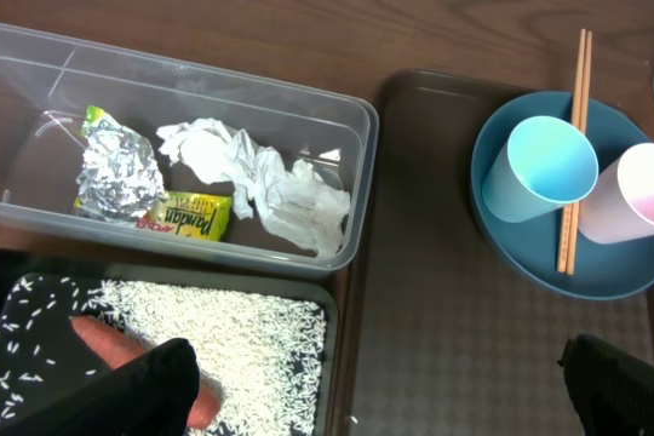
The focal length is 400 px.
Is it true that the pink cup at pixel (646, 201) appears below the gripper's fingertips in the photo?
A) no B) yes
A
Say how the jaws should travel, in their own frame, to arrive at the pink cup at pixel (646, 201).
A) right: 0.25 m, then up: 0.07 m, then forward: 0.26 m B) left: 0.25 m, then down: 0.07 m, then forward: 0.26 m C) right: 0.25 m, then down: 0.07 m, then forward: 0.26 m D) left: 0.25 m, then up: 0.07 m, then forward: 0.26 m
C
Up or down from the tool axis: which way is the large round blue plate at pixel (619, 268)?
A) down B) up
A
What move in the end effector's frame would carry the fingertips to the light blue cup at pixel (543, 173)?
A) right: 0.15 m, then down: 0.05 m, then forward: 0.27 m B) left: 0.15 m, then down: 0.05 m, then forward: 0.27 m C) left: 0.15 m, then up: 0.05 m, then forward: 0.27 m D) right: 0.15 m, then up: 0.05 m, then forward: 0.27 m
A
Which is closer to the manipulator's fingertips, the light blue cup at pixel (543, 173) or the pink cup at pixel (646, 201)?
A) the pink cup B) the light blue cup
B
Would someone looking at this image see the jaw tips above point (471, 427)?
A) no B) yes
B
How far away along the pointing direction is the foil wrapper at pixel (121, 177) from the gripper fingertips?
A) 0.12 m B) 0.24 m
B
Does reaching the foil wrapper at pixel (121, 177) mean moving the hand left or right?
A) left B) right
A
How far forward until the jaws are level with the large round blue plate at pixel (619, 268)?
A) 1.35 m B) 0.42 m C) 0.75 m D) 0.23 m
D
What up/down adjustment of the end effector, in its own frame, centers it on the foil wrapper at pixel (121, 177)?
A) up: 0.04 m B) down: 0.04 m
B
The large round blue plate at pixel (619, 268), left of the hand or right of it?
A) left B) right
B
